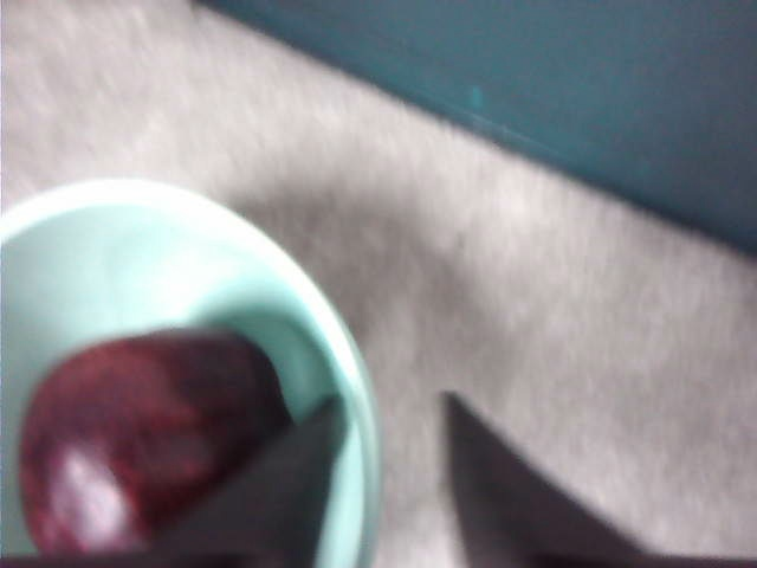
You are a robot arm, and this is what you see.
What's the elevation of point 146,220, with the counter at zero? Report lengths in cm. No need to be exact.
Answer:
5 cm
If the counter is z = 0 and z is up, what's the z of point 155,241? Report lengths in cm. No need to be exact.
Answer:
4 cm
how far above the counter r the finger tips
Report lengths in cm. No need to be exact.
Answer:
3 cm
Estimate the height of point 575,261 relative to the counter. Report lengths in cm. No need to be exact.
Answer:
0 cm
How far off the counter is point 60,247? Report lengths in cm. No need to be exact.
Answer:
5 cm
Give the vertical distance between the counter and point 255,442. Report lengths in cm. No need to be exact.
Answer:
4 cm
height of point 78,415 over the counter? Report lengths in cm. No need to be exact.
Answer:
7 cm
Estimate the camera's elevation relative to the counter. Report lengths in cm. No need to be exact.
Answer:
15 cm
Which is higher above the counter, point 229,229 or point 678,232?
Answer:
Point 229,229
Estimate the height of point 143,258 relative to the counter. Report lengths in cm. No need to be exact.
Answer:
4 cm
